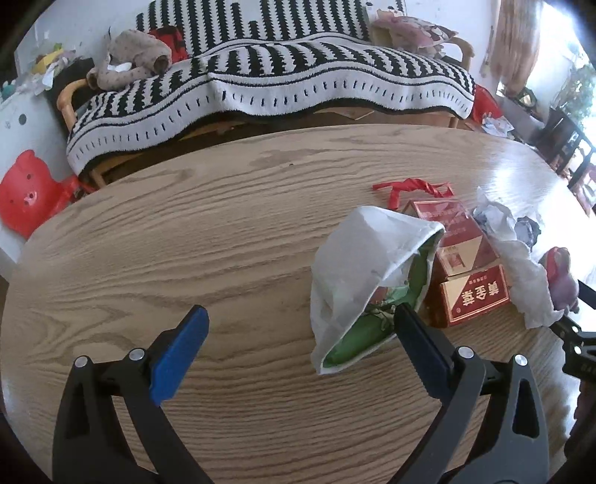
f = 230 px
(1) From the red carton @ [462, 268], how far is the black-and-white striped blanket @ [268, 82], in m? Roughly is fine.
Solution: 0.65 metres
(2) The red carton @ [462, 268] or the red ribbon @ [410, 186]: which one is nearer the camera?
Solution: the red carton
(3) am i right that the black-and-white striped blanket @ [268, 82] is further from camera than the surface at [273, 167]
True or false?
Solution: true
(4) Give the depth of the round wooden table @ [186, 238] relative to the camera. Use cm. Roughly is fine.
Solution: 17 centimetres
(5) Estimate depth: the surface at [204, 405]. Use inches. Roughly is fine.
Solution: 4 inches
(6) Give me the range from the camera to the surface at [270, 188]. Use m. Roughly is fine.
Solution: 0.20 metres
